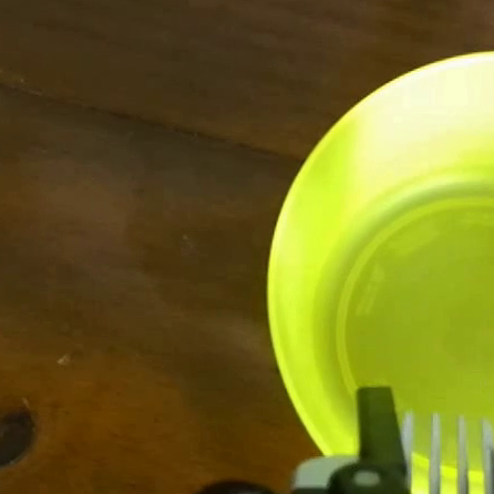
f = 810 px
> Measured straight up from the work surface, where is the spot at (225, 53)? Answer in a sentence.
The spot at (225, 53) is 0.0 centimetres above the work surface.
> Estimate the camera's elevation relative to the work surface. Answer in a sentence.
The lens's height over the work surface is 22.5 centimetres.
